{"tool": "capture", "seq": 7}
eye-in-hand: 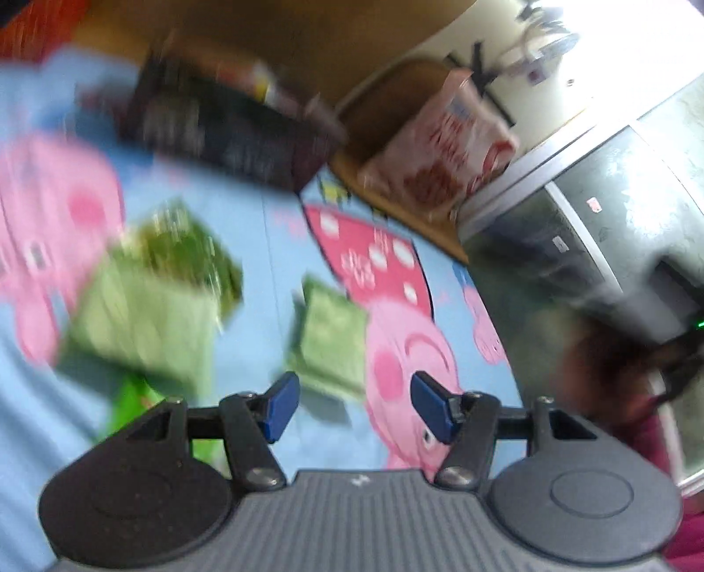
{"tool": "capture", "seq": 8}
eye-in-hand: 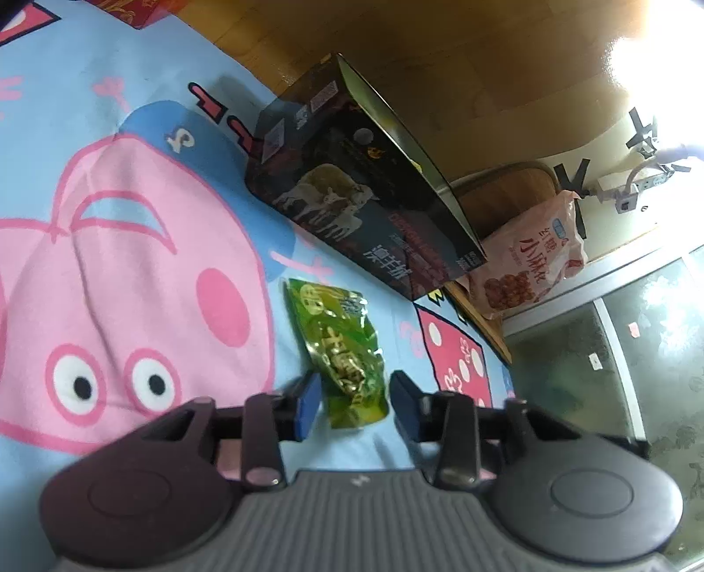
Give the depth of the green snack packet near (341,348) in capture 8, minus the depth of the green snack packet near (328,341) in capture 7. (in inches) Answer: -2.4
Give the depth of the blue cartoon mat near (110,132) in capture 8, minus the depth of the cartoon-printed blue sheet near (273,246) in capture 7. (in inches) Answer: -5.9
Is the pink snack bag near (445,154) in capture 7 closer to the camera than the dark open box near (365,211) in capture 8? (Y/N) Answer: N.
